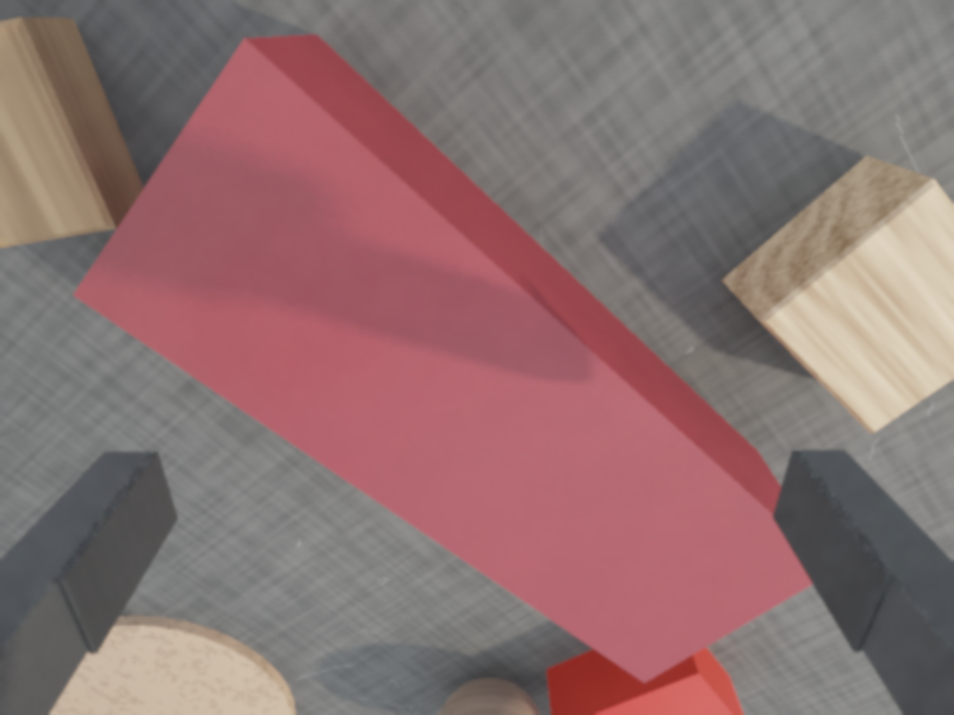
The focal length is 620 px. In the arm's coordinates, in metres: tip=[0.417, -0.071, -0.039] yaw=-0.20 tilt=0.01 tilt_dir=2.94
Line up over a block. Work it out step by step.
Block: pixel (440, 360)
Where the gripper would land: (477, 399)
Error right in the picture ≈ -0.007 m
Error up in the picture ≈ 0.009 m
Picture right, in the arm's axes = (cos(yaw), sin(yaw)) = (cos(-0.20), sin(-0.20)) = (0.980, -0.199)
Picture up, in the arm's axes = (-sin(yaw), cos(yaw)) = (0.199, 0.980)
Move = error right × picture right + error up × picture up = -0.007 × (0.980, -0.199) + 0.009 × (0.199, 0.980) = (-0.005, 0.010) m
New position = tip + move = (0.417, -0.071) + (-0.005, 0.010) = (0.412, -0.061) m
Length of the move = √((-0.005)² + 0.010²) = 0.011 m
Lined up before the move (within 0.02 m)? 0.011 < 0.02, so yes
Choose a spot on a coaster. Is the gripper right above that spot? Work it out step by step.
Coaster: pixel (174, 674)
Where the gripper would land: (477, 399)
Error right in the picture ≈ -0.111 m
Error up in the picture ≈ -0.143 m
Picture right, in the arm's axes = (cos(yaw), sin(yaw)) = (cos(-0.20), sin(-0.20)) = (0.980, -0.199)
Picture up, in the arm's axes = (-sin(yaw), cos(yaw)) = (0.199, 0.980)
Move = error right × picture right + error up × picture up = -0.111 × (0.980, -0.199) + (-0.143) × (0.199, 0.980) = (-0.137, -0.118) m
New position = tip + move = (0.417, -0.071) + (-0.137, -0.118) = (0.280, -0.189) m
Length of the move = √((-0.137)² + (-0.118)²) = 0.181 m
Lined up (within 0.02 m)? 0.181 ≥ 0.02, so no
